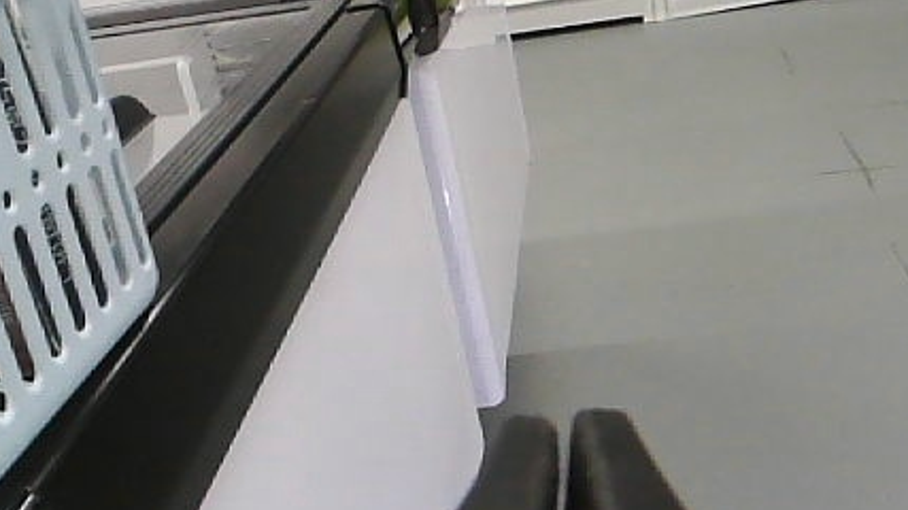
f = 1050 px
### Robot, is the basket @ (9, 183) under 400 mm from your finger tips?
yes

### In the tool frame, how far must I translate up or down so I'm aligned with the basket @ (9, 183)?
down by 35 mm

